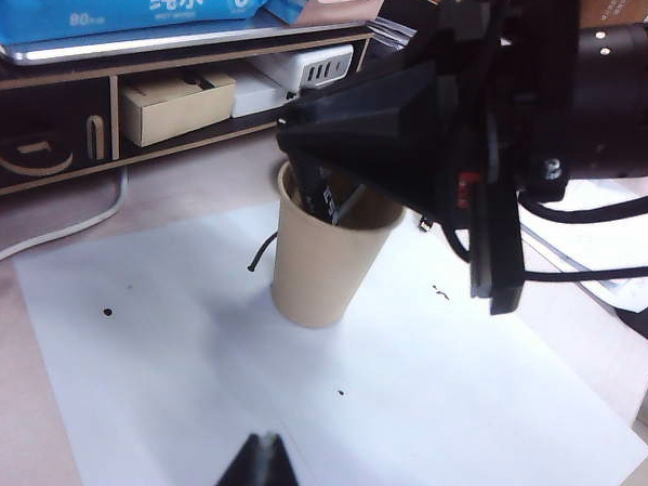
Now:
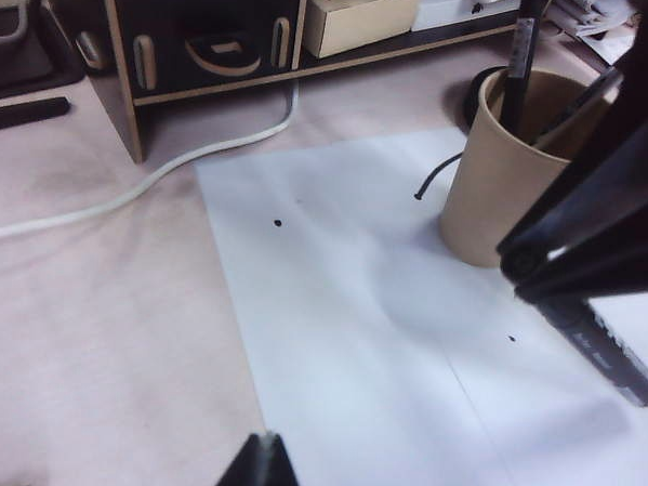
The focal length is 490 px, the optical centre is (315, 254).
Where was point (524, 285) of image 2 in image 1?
moved
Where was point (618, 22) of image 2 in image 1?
hidden
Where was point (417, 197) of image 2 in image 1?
[250, 269]
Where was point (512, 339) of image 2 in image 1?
[341, 393]
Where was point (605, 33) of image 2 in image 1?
hidden
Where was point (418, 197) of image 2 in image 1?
[251, 269]
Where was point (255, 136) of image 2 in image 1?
[81, 225]
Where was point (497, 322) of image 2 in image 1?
[327, 378]
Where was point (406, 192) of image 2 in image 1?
[239, 264]
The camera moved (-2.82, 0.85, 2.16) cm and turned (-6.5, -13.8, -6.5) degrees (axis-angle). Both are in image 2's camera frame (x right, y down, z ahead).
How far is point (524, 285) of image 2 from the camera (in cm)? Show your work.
In image 1: it moved, so can't triangulate
Depth ≈ 16.5 cm
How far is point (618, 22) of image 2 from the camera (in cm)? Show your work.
In image 1: hidden, so can't triangulate
Depth ≈ 41.5 cm
